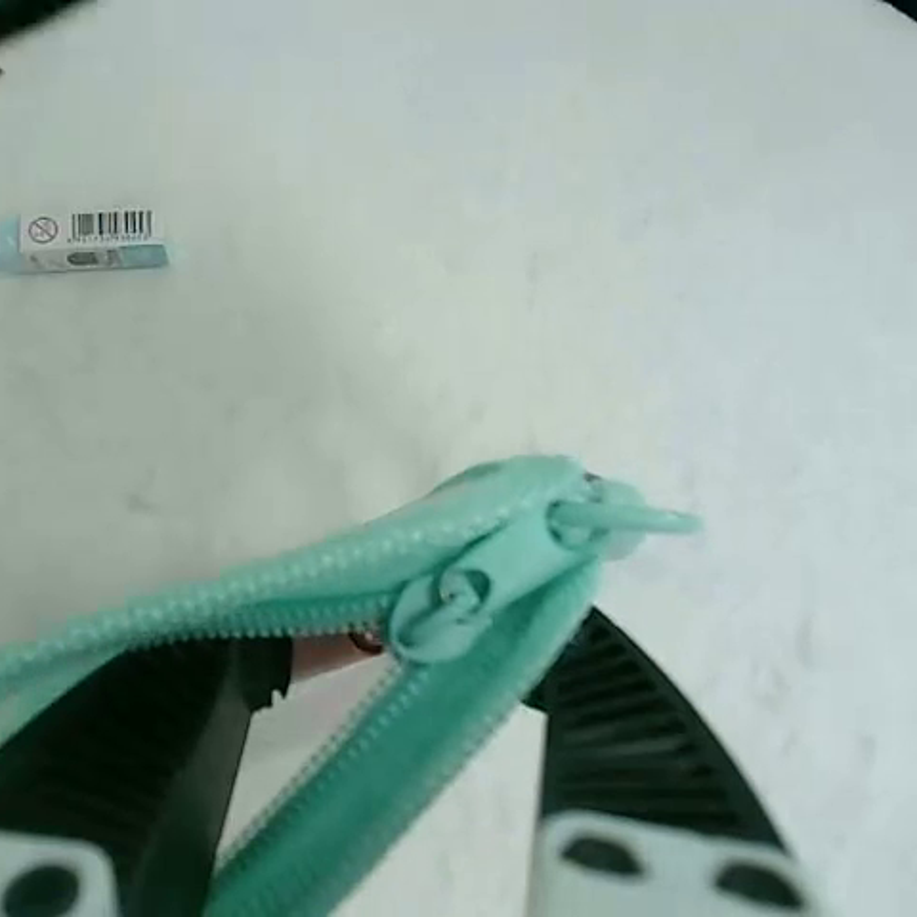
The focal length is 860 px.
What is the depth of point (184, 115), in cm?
29.6
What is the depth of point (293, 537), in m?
0.28
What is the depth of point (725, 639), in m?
0.29
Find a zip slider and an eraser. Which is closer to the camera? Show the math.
Zip slider: at (446, 610), depth ≈ 10.3 cm
Eraser: at (92, 239), depth ≈ 28.7 cm
Compare the depths: 10.3 < 28.7
Closer to the camera: zip slider
